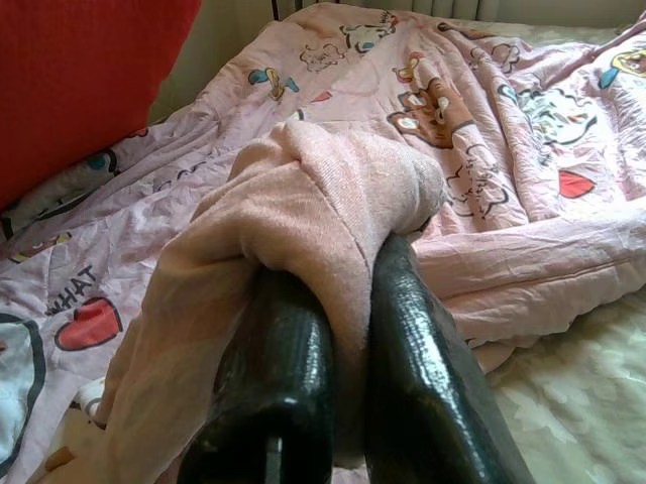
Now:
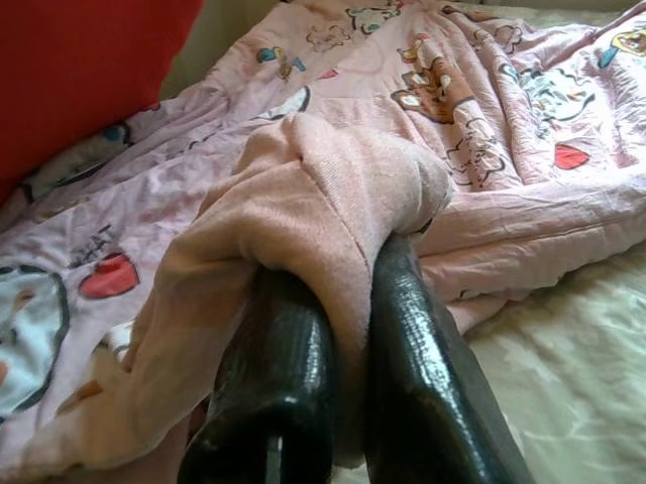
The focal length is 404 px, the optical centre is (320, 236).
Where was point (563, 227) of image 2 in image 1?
[573, 268]
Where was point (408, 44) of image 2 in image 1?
[403, 63]
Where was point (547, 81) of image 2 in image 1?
[547, 102]
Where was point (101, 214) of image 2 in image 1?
[81, 254]
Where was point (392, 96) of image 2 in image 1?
[388, 118]
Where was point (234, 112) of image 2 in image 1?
[225, 138]
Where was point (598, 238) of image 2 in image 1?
[609, 279]
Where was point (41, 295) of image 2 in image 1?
[14, 348]
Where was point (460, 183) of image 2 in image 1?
[461, 213]
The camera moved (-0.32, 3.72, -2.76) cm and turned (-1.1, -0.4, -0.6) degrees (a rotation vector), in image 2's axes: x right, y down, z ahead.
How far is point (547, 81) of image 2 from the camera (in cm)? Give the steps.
In image 1: (547, 102)
Lens distortion: small
Without the rotation = (547, 102) rotated by (1.1, 0.4, 0.6) degrees = (554, 95)
Parallax in y = 95 − 81 = 14 px
Pixels from centre = 95 − 236 = -141 px
Depth = (focal length × move down − pixels from centre × move ahead) / parallax = (404 × 3.72 − (-141) × (-2.76)) / 14 = (1502.88 − 389.16) / 14 = 1113.72 / 14 = 79.6 cm
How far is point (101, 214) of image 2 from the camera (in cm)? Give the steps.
In image 1: (81, 254)
Lens distortion: small
Without the rotation = (81, 254) rotated by (1.1, 0.4, 0.6) degrees = (85, 244)
Parallax in y = 244 − 214 = 30 px
Pixels from centre = 244 − 236 = 8 px
Depth = (focal length × move down − pixels from centre × move ahead) / parallax = (404 × 3.72 − 8 × (-2.76)) / 30 = (1502.88 − (-22.08)) / 30 = 1524.96 / 30 = 50.8 cm
